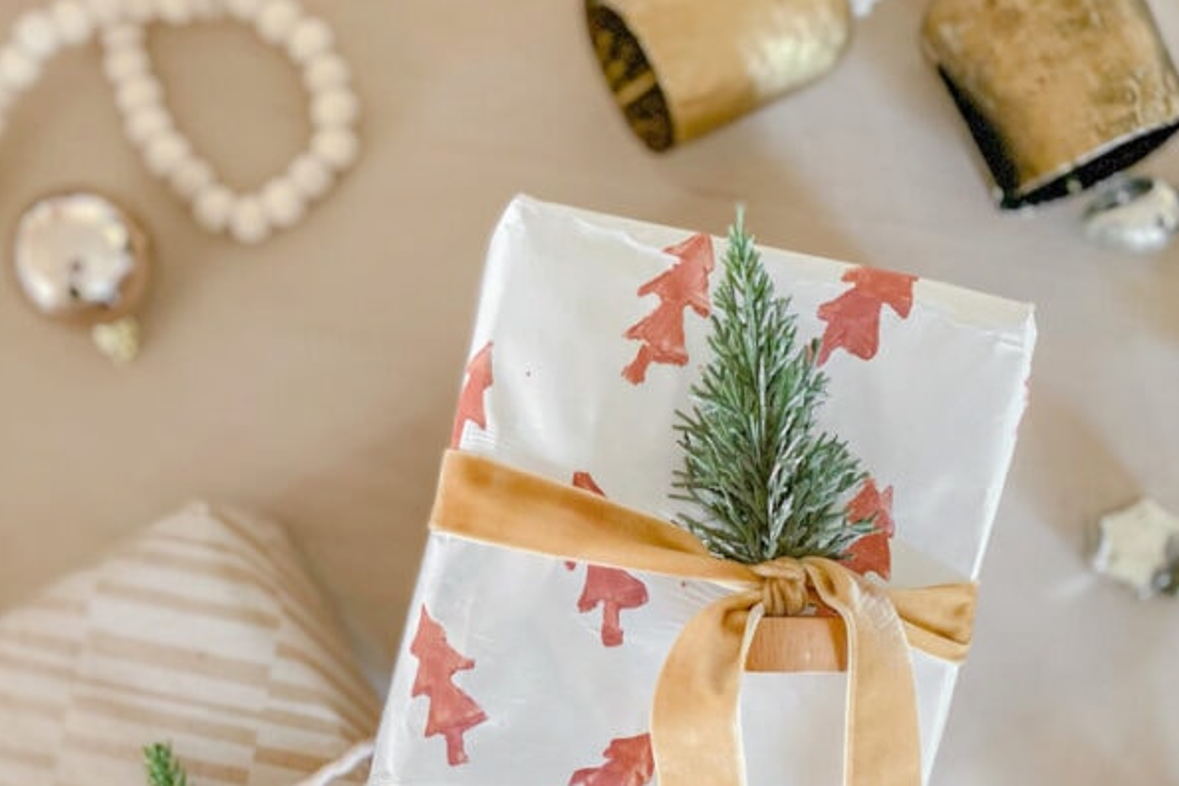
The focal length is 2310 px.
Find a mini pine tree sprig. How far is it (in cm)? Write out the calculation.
Pixel: (761, 429)
Endpoints: (737, 215), (777, 556)
Size in pixels = sqrt((777 - 737)^2 + (556 - 215)^2) = 343 px
Real size ≈ 7.3 cm
Depth = focal length * real size / size in pixels = 2310 * 7.3 / 343 = 49.2 cm
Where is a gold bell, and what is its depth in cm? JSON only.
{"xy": [1054, 64], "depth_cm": 57.0}
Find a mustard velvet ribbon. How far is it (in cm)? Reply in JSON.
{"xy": [721, 661], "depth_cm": 49.1}
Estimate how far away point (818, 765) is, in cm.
52.0
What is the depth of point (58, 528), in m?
0.640
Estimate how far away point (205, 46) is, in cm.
64.3
